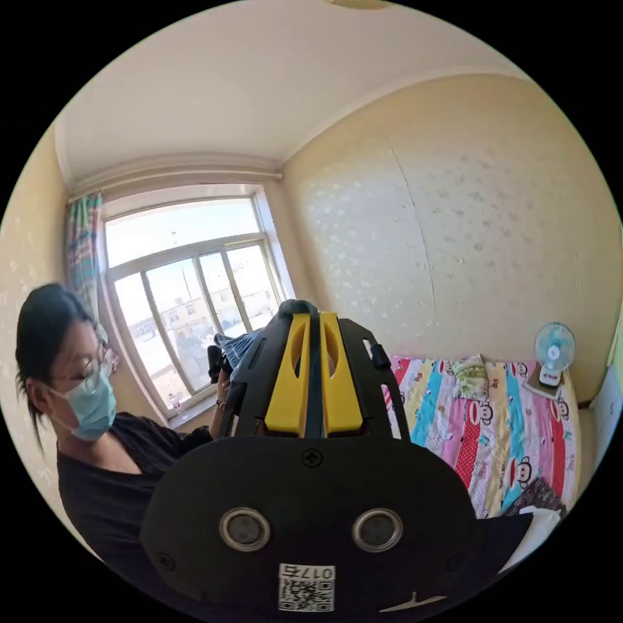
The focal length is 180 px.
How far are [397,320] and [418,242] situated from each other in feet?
2.715

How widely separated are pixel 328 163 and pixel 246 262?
4.993ft

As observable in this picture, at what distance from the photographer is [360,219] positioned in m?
1.674

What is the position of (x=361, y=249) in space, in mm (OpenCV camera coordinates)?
(530, -735, 1805)

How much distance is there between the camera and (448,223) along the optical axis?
1.147 m

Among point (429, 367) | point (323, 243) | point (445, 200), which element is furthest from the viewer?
point (323, 243)

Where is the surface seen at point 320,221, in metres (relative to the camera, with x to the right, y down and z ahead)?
(0.108, -1.165, 1.999)

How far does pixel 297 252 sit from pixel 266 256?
16.43 inches

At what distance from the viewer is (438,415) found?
1034 millimetres

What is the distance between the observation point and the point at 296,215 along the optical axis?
7.183 feet

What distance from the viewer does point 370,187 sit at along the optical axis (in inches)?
57.50

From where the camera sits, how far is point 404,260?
1540mm

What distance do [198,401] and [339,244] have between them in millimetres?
2314

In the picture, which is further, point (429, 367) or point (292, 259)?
point (292, 259)

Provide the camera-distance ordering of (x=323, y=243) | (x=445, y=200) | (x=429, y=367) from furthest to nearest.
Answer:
(x=323, y=243)
(x=429, y=367)
(x=445, y=200)

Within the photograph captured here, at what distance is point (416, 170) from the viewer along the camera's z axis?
1.123 meters

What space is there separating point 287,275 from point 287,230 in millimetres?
627

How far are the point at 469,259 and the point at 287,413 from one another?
1790mm

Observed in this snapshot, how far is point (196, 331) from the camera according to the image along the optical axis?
63.44 inches

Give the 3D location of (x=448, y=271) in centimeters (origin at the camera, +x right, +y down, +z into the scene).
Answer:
(120.0, -41.4, 129.4)

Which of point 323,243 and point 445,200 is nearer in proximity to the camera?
point 445,200

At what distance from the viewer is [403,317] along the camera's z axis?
174.6 cm
